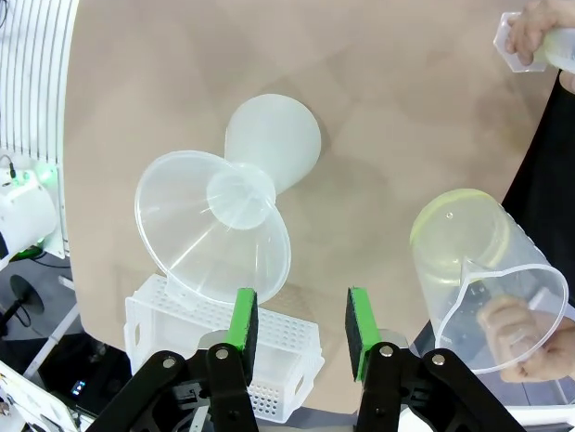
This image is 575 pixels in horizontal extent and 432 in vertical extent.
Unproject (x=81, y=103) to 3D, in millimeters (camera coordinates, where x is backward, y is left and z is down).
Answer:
(-370, 273, -150)

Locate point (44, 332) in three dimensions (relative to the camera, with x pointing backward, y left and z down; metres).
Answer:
(-2.111, 1.973, 0.928)

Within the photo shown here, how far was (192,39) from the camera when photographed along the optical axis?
1.069 feet

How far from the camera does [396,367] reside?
92mm

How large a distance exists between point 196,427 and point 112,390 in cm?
45.3

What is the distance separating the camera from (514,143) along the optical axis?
330 mm

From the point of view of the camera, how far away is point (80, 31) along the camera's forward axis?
1.066 ft

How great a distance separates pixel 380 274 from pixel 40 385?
180.0 cm

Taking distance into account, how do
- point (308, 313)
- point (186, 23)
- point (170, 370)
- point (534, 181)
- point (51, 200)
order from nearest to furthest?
point (170, 370) → point (186, 23) → point (534, 181) → point (308, 313) → point (51, 200)

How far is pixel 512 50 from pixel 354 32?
6.83 inches

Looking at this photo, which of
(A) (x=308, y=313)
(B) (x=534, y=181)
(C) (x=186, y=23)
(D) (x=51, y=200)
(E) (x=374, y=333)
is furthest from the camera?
(D) (x=51, y=200)

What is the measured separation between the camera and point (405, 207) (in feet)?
1.271

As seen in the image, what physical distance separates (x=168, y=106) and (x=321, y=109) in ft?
0.580

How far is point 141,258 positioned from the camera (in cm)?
47.3

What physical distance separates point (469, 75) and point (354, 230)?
231 mm

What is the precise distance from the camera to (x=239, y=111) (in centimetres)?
35.3

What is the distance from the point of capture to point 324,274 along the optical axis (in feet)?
1.466

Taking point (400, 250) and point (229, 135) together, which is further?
point (400, 250)

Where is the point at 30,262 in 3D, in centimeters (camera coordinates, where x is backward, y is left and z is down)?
(-179.8, 175.0, 30.4)

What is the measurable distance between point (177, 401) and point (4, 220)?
640mm

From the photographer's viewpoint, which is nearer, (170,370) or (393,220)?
(170,370)

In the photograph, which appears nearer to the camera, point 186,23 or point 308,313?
point 186,23

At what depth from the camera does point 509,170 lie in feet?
1.134
